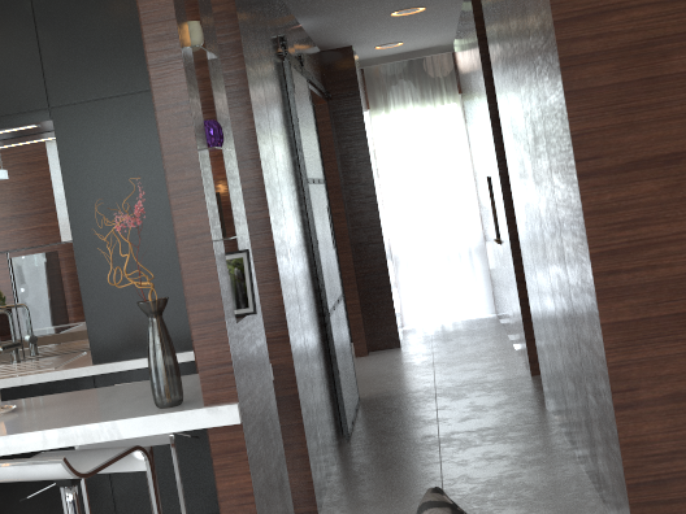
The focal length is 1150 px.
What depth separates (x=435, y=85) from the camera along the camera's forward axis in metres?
10.8

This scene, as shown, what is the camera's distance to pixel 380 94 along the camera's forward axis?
1082 cm

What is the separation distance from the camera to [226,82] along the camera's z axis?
480 cm

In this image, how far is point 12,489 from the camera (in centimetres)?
512

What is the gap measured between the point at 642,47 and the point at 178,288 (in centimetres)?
227

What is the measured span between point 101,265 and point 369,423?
2264 millimetres

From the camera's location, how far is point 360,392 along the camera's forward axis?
7.79 meters

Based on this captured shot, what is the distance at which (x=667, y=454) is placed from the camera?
12.4 ft

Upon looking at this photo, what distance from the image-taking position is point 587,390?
14.5ft

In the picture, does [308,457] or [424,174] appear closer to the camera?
[308,457]

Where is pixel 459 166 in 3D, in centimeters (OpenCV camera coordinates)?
(108, -85, 1080)

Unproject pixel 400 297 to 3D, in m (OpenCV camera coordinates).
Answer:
(0.54, 0.38, 10.90)

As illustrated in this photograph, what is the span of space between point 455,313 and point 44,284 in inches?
226

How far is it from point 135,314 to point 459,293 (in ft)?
20.3

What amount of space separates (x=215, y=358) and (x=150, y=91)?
6.14 feet

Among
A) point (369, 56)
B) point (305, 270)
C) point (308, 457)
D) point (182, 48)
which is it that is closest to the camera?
point (182, 48)

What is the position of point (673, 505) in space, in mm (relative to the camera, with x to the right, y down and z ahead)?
(1058, 798, 3798)

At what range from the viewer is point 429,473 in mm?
5363

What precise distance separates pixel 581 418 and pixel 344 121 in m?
5.15

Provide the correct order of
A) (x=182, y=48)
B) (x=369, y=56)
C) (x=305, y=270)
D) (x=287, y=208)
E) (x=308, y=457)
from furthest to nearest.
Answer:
(x=369, y=56), (x=305, y=270), (x=287, y=208), (x=308, y=457), (x=182, y=48)

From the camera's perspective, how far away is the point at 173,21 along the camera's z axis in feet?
11.2

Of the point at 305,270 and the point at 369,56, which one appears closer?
the point at 305,270
